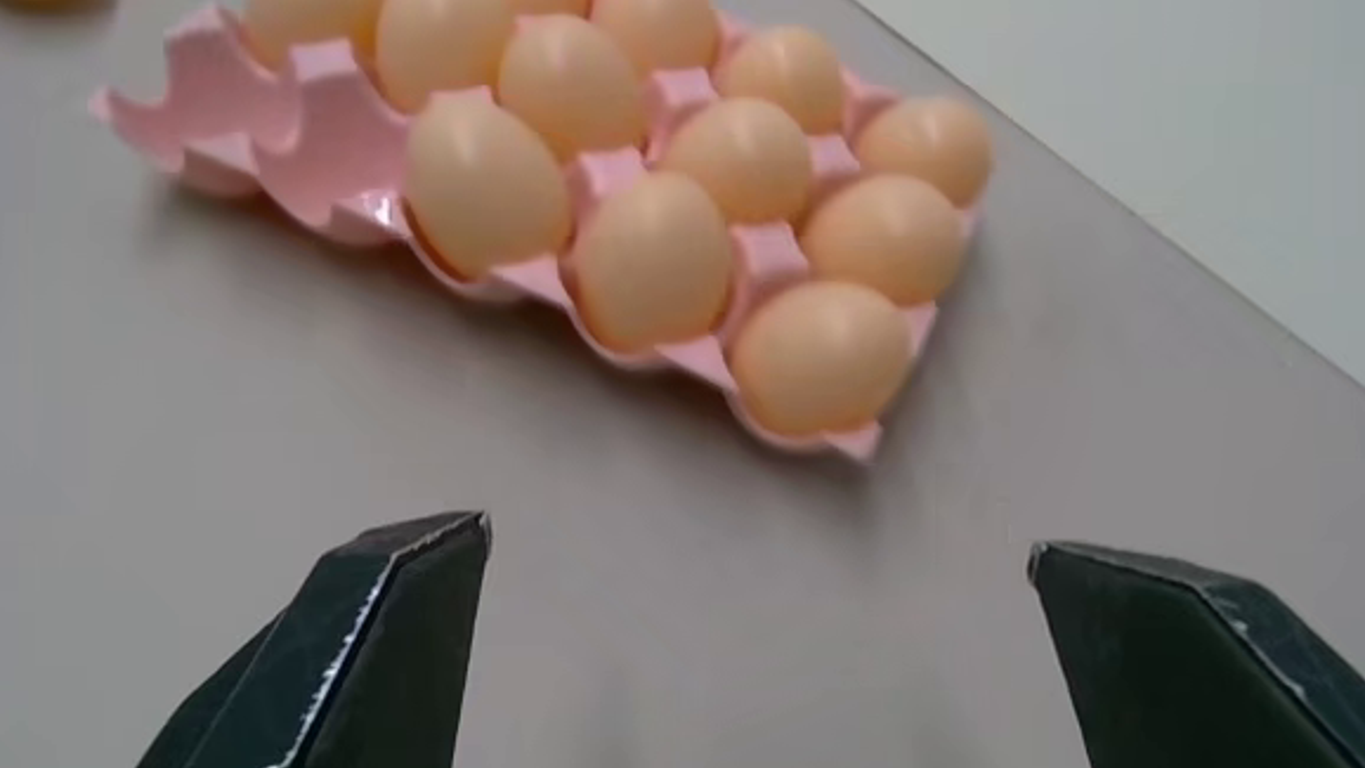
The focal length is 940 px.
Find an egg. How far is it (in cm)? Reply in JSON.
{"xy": [497, 223], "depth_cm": 23.0}
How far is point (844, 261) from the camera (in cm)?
25.3
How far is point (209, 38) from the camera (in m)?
0.259
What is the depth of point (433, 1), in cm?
25.9
